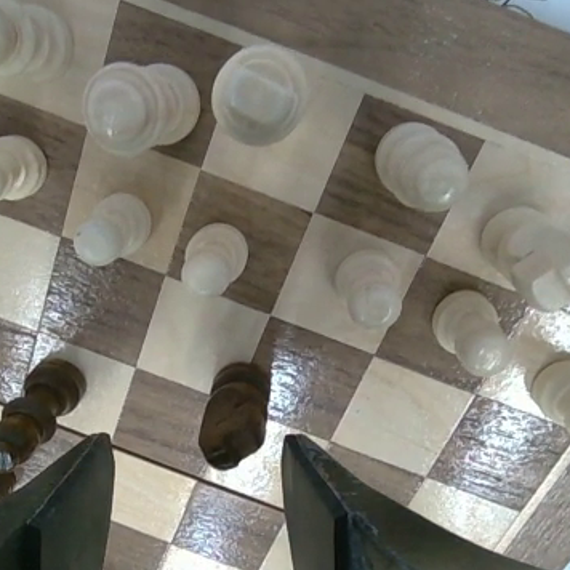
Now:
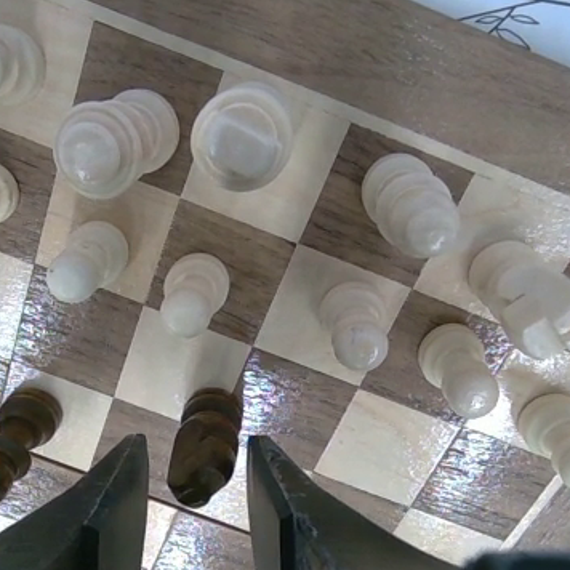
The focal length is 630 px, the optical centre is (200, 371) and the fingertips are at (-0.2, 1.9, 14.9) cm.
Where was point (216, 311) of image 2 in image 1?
[236, 278]
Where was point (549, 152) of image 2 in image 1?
[558, 119]
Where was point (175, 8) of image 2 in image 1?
out of view
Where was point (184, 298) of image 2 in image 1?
[205, 260]
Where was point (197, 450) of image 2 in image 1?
[232, 415]
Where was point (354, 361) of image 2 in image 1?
[369, 319]
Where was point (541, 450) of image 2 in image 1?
[555, 415]
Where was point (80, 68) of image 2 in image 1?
[107, 46]
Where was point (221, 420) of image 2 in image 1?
[253, 391]
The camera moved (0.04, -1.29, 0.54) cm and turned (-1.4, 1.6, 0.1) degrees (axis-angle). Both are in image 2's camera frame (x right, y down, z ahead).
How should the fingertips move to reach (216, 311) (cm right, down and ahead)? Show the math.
In image 1: (236, 278)
Lens distortion: small
Corrected for the turn = (236, 278) rotated by (1.4, -1.6, -0.1) degrees = (218, 262)
Shift in y = 262 - 311 = -49 px
Pixels from centre = 262 - 371 = -109 px
Depth = (focal length * move down - pixels from centre * move ahead) / shift = (630 * (-1.29) - (-109) * 0.54) / (-49) = (-812.7 - (-58.86)) / (-49) = -753.84 / (-49) = 15.4 cm
Right of the camera = (x - centre x) * depth / focal length = (216 - 200) * 15.4 / 630 = 0.4 cm
Down from the camera = (y - centre y) * depth / focal length = (311 - 371) * 15.4 / 630 = -1.5 cm
From the fingertips = (right, down, depth) - fingertips = (0.4, -1.5, 15.4) - (-0.2, 1.9, 14.9) = (0.6, -3.4, 0.5) cm
Would closing now pinch that exact spot? no
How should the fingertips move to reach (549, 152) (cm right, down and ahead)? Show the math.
In image 1: (558, 119)
Lens distortion: small
Corrected for the turn = (558, 119) rotated by (1.4, -1.6, -0.1) degrees = (538, 104)
Shift in y = 104 - 152 = -48 px
Pixels from centre = 104 - 371 = -267 px
Depth = (focal length * move down - pixels from centre * move ahead) / shift = (630 * (-1.29) - (-267) * 0.54) / (-48) = (-812.7 - (-144.18)) / (-48) = -668.52 / (-48) = 13.9 cm
Right of the camera = (x - centre x) * depth / focal length = (549 - 200) * 13.9 / 630 = 7.7 cm
Down from the camera = (y - centre y) * depth / focal length = (152 - 371) * 13.9 / 630 = -4.8 cm
From the fingertips = (right, down, depth) - fingertips = (7.7, -4.8, 13.9) - (-0.2, 1.9, 14.9) = (7.9, -6.7, -1.0) cm
Would closing now pinch that exact spot? no
